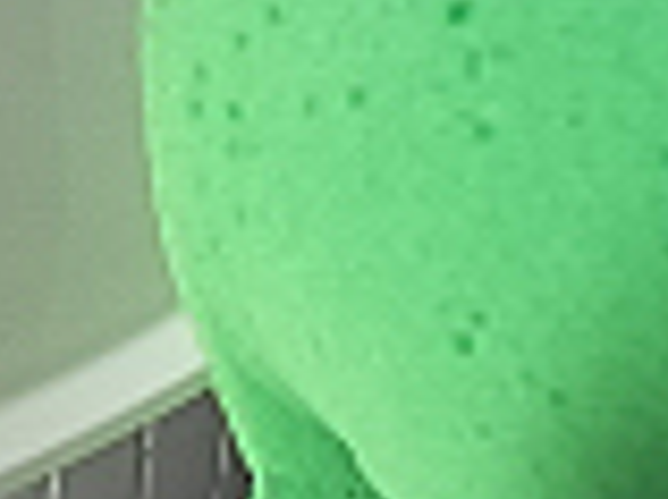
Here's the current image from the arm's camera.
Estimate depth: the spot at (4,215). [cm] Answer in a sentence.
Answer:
Looking through the camera, the spot at (4,215) is about 18.2 centimetres away.
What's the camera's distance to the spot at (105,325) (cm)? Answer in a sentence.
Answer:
Relative to the camera, the spot at (105,325) sits at a depth of 19.5 centimetres.
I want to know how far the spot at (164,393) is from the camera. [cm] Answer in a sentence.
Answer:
From the lens, the spot at (164,393) is about 19.0 centimetres away.
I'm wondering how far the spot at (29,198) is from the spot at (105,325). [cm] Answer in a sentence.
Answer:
The spot at (105,325) and the spot at (29,198) sit about 3.7 centimetres from each other.
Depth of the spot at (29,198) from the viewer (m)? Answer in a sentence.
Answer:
The spot at (29,198) lies at roughly 0.183 metres from the camera.
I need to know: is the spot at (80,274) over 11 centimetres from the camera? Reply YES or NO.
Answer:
YES
